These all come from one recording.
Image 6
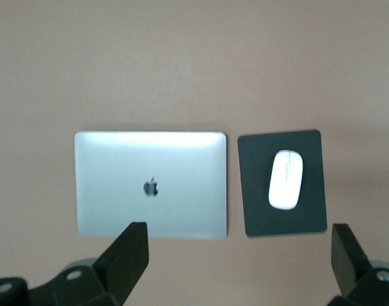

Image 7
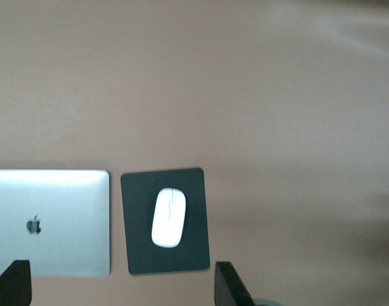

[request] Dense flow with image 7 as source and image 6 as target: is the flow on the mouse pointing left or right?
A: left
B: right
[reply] B
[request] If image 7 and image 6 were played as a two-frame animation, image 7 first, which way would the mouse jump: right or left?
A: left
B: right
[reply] B
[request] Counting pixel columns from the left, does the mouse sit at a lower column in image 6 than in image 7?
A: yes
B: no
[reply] B
